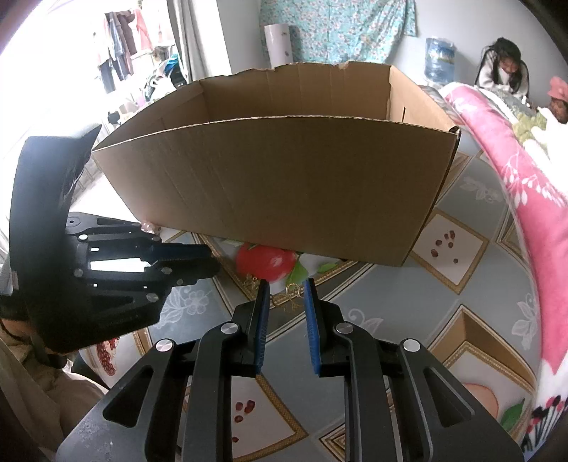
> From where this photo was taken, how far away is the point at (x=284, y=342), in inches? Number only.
5.1
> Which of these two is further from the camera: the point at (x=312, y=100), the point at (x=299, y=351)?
point at (x=312, y=100)
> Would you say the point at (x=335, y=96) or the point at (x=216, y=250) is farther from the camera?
point at (x=335, y=96)
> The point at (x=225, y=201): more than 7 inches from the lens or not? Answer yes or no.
no
